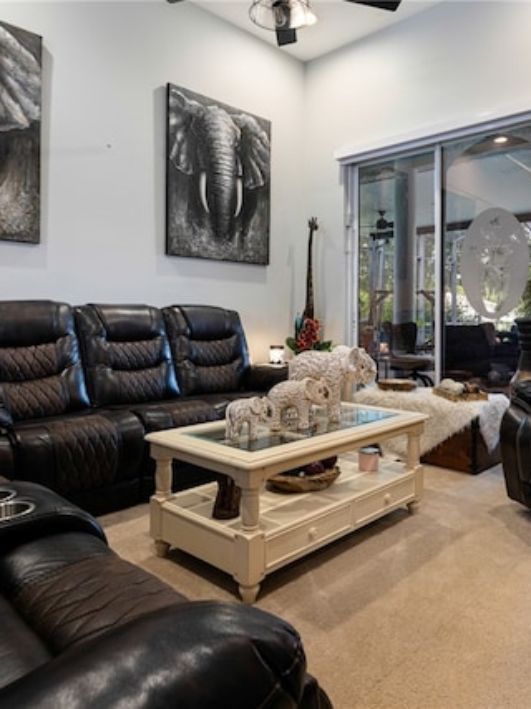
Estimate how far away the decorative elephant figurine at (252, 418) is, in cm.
224.0
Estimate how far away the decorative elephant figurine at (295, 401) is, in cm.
234.4
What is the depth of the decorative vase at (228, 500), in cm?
214.8
